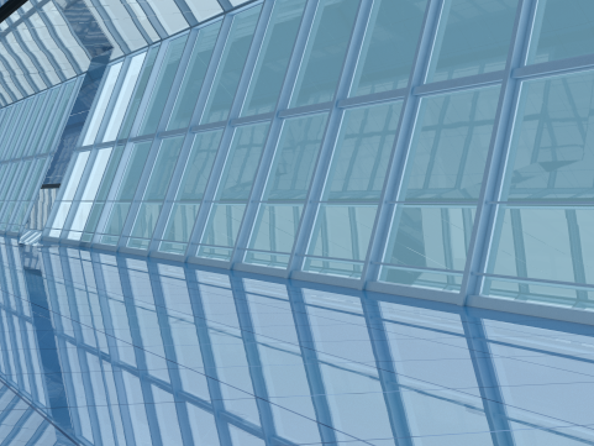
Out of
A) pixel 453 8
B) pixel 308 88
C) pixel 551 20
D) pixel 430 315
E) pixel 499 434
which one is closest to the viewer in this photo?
pixel 499 434

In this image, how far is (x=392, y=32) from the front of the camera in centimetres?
4061

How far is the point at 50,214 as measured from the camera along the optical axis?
2361 cm

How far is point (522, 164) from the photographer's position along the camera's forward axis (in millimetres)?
43553

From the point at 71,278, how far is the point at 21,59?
38.1 ft

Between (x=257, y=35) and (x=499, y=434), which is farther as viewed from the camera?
(x=257, y=35)

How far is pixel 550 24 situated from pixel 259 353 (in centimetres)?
4134

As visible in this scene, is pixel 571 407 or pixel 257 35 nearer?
pixel 571 407

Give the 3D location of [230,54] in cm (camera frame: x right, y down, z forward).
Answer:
(-246, -592, 3904)

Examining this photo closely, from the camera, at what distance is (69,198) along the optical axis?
23774 millimetres

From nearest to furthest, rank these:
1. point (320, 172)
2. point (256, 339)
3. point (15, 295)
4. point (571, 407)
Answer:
1. point (571, 407)
2. point (256, 339)
3. point (15, 295)
4. point (320, 172)

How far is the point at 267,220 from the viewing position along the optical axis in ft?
117

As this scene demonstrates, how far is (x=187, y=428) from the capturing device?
452 cm

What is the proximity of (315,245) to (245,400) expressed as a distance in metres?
31.2

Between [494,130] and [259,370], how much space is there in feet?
18.3

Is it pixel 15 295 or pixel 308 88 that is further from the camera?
pixel 308 88

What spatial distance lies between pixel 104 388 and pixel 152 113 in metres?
35.7

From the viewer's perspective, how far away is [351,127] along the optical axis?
125 feet

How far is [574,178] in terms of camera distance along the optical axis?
45259 mm

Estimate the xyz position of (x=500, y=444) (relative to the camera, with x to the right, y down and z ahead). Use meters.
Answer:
(0.75, 0.76, 4.39)

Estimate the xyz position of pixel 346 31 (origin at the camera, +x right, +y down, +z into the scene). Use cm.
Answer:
(188, -687, 3955)

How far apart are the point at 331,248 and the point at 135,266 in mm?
20626

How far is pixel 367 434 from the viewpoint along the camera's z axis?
14.8 ft
